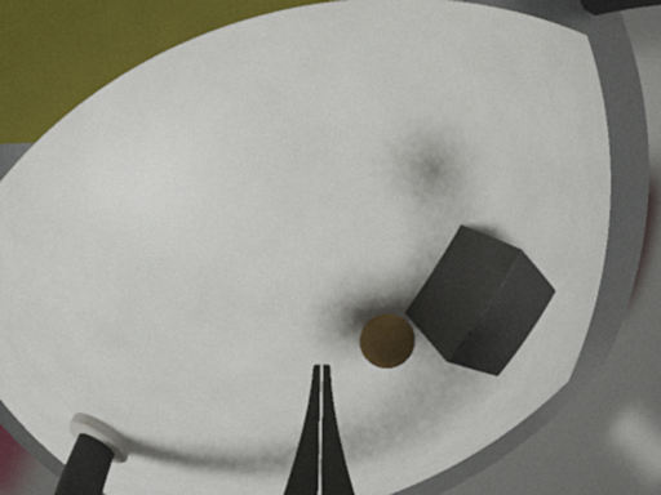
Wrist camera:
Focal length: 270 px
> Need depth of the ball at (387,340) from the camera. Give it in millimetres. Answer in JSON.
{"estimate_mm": 174}
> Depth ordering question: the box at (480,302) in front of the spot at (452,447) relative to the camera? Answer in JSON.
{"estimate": true}
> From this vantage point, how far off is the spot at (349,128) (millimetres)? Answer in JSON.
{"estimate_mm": 162}
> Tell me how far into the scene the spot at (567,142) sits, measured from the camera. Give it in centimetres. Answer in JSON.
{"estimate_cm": 20.4}
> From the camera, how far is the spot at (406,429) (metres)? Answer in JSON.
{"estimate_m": 0.280}
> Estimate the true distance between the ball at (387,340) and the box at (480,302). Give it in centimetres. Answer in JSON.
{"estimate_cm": 6.7}
